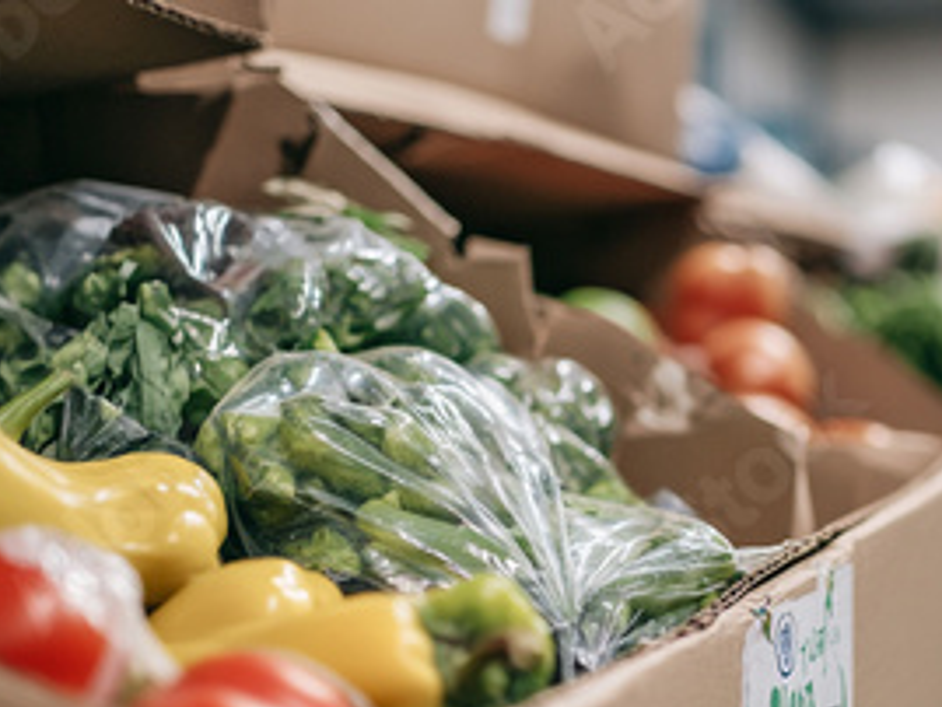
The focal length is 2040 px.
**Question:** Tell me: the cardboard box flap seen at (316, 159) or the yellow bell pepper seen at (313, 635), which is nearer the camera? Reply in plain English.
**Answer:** Between the cardboard box flap seen at (316, 159) and the yellow bell pepper seen at (313, 635), the one more in the foreground is the yellow bell pepper.

